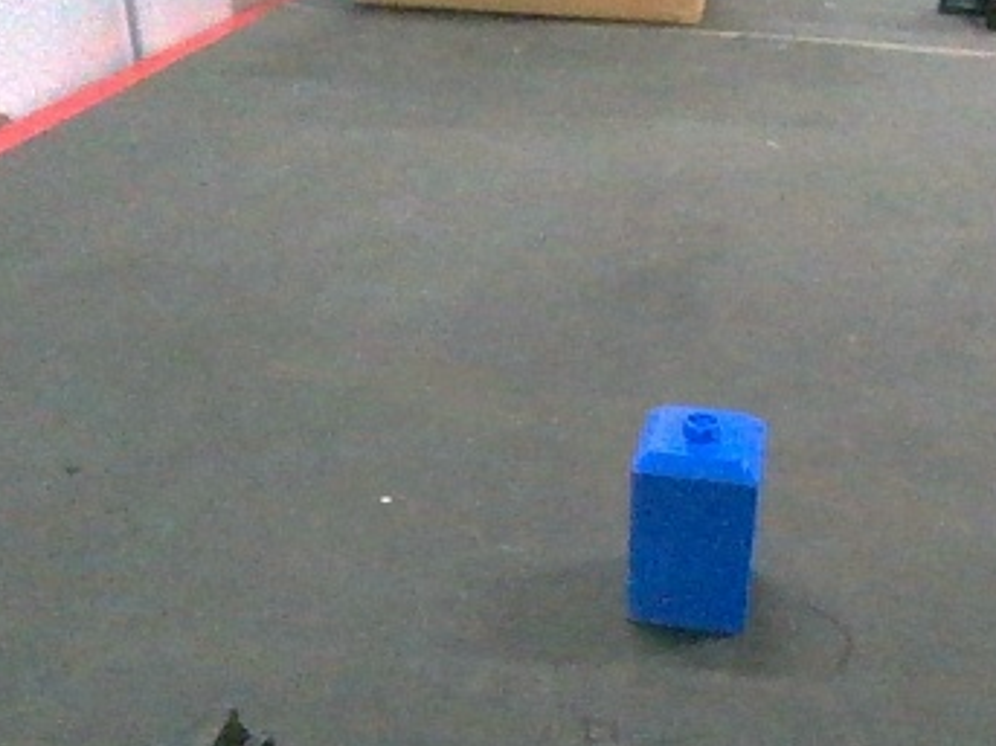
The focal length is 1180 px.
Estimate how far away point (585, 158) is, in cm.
97.7
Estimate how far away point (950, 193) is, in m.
0.942
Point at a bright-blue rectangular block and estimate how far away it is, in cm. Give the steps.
Position in the image: (701, 460)
Endpoints: (679, 629), (704, 410)
Size in the image = √((704 − 679)² + (629 − 410)²) = 220 px
True size ≈ 8.3 cm
Depth = focal length × true size ÷ size in the image = 1180 × 8.3 ÷ 220 = 44.5 cm
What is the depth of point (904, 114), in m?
1.153
